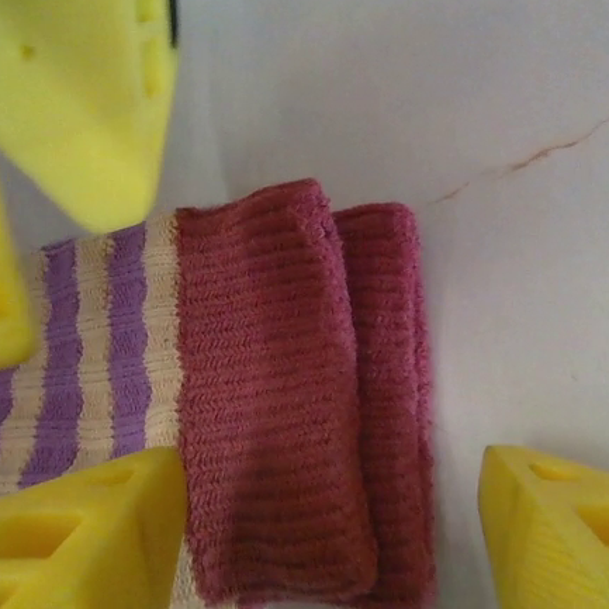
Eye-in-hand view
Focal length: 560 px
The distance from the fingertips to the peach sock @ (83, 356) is 69 millimeters.
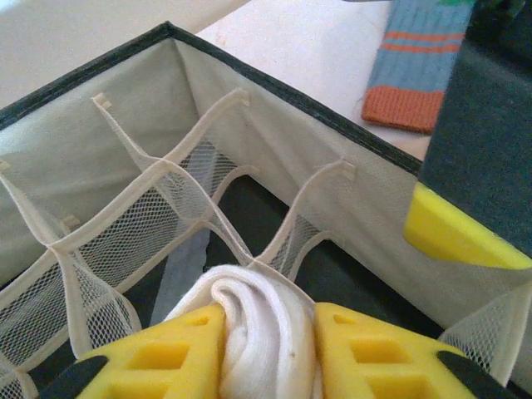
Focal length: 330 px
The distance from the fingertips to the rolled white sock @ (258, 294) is 11 millimeters.
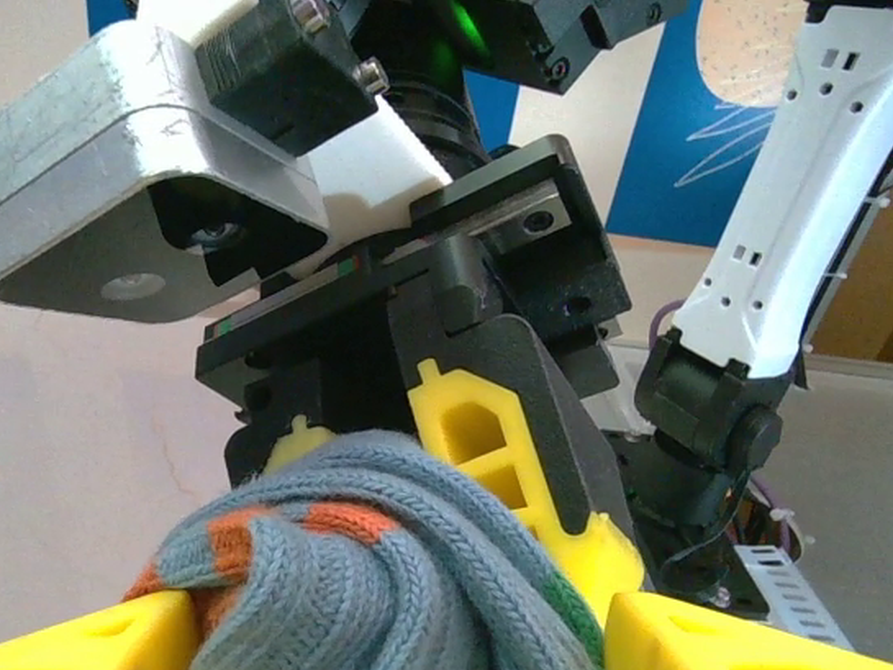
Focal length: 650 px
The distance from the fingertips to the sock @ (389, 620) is 17 millimeters.
